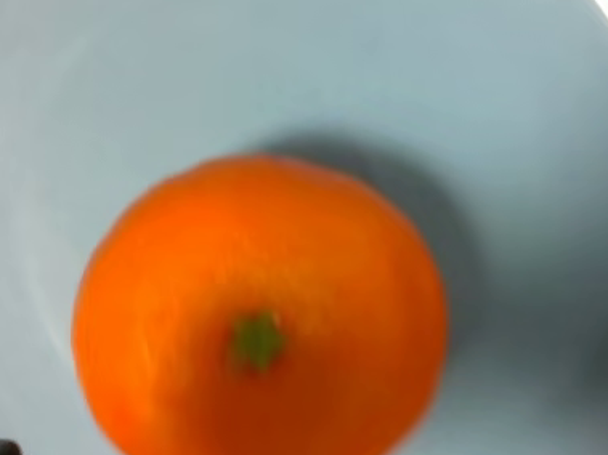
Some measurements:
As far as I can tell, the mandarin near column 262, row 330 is 0.172 m from the camera.
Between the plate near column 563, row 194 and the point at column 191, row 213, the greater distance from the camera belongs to the plate near column 563, row 194.
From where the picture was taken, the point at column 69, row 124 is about 0.232 m away.
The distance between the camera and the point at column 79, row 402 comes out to 0.227 m.
